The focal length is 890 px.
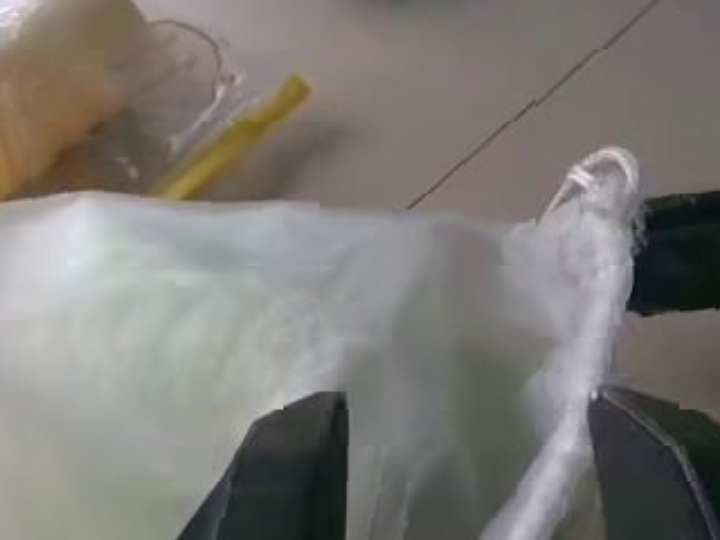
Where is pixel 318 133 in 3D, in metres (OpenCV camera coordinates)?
(-0.018, -0.058, 0.399)

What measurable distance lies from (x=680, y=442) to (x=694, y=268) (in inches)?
6.64

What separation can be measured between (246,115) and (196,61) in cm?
4.8

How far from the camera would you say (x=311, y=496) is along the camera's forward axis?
2.86 inches

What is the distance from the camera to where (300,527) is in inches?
2.69

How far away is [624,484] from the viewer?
8.7 centimetres

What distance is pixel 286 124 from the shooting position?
0.40 metres

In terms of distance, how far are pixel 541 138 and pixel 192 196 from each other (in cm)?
16.6

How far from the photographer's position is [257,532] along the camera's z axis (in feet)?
0.22

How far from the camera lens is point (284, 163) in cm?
37.9

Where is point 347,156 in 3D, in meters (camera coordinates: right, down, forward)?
(-0.005, -0.048, 0.388)

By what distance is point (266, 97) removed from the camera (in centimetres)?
38.4

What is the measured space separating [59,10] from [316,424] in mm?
300

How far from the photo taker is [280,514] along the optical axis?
70mm

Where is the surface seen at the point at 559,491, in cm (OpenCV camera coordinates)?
(2.4, 2.6, 10.3)

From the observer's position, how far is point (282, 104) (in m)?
0.39
